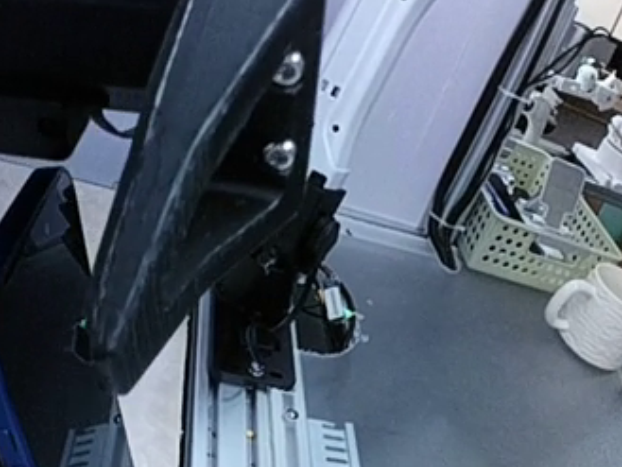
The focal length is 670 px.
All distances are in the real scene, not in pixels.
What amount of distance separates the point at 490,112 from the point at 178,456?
51.2 cm

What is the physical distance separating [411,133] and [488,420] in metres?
0.338

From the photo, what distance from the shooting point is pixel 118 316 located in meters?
0.091

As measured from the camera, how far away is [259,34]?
106 mm

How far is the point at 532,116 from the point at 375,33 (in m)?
0.803

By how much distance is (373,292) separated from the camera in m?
0.686

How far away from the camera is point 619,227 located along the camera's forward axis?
129.7cm

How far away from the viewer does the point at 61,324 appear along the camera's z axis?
15.0 centimetres

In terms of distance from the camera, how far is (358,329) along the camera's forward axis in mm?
623

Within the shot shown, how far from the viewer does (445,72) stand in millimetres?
723

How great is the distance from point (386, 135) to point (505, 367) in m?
0.290

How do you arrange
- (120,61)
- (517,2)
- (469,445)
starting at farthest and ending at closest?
(517,2), (469,445), (120,61)

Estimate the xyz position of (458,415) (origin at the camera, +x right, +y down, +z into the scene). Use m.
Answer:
(0.135, 0.161, 0.577)

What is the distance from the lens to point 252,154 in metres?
0.131

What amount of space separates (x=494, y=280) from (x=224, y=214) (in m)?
0.715

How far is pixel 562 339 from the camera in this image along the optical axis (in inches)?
29.47

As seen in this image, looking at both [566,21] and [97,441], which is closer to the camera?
[97,441]

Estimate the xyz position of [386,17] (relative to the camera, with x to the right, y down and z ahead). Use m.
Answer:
(0.058, -0.155, 0.469)

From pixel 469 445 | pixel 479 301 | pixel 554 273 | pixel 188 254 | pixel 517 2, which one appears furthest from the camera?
pixel 554 273

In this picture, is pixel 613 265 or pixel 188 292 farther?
pixel 613 265

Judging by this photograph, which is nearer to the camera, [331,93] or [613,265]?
[331,93]

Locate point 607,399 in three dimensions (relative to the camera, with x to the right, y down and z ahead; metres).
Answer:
(0.334, 0.183, 0.682)

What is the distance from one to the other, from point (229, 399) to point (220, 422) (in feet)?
0.081
